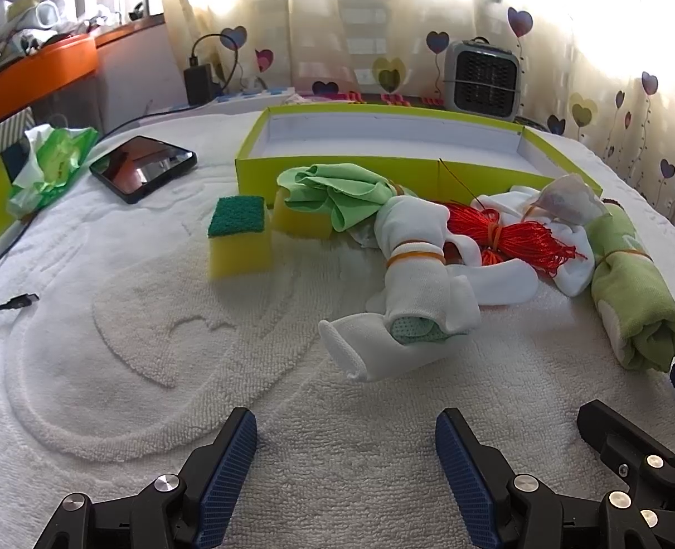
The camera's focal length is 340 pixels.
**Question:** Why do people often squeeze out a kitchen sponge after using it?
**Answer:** Squeezing out the water helps it dry faster and keeps it from getting smelly.

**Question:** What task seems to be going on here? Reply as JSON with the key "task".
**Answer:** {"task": "sorting or tidying small household items, possibly into the open box"}

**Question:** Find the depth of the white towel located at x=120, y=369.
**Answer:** 12.9 cm

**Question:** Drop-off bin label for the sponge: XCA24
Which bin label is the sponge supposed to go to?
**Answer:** Bin label XCA24

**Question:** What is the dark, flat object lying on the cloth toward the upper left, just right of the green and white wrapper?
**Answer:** It looks like a smartphone lying with its shiny screen facing up.

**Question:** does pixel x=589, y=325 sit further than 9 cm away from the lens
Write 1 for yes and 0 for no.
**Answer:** 1

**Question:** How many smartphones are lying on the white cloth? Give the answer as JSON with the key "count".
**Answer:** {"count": 1}

